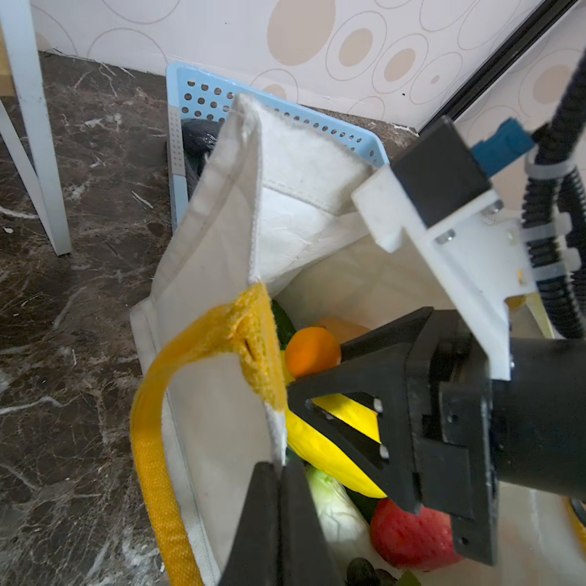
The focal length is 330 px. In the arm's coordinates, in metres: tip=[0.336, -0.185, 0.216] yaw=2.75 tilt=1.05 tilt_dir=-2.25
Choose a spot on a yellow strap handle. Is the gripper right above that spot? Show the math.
Yellow strap handle: pixel (237, 326)
Where the gripper would land: (157, 489)
Offset right in the picture ≈ -0.017 m, ignoring height (the point only appears right of the landing spot because of the viewpoint)
Offset up in the picture ≈ 0.038 m
Picture right, in the arm's axes = (cos(yaw), sin(yaw)) = (cos(2.75), sin(2.75)) = (-0.924, 0.382)
Picture up, in the arm's axes = (-sin(yaw), cos(yaw)) = (-0.382, -0.924)
Move = offset right × picture right + offset up × picture up = -0.017 × (-0.924, 0.382) + 0.038 × (-0.382, -0.924) = (0.001, -0.042) m
Goal = tip + move = (0.336, -0.185) + (0.001, -0.042) = (0.337, -0.227) m
Length of the move = √(0.001² + (-0.042)²) = 0.042 m
Lined up (within 0.02 m)? 0.042 ≥ 0.02, so no
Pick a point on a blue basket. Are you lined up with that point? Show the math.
Blue basket: pixel (200, 94)
Where the gripper would land: (157, 489)
Offset right in the picture ≈ -0.025 m, ignoring height (the point only appears right of the landing spot because of the viewpoint)
Offset up in the picture ≈ 0.364 m
Picture right, in the arm's axes = (cos(yaw), sin(yaw)) = (cos(2.75), sin(2.75)) = (-0.924, 0.382)
Picture up, in the arm's axes = (-sin(yaw), cos(yaw)) = (-0.382, -0.924)
Move = offset right × picture right + offset up × picture up = -0.025 × (-0.924, 0.382) + 0.364 × (-0.382, -0.924) = (-0.116, -0.346) m
Goal = tip + move = (0.336, -0.185) + (-0.116, -0.346) = (0.220, -0.531) m
Length of the move = √((-0.116)² + (-0.346)²) = 0.365 m
Lined up (within 0.02 m)? 0.365 ≥ 0.02, so no
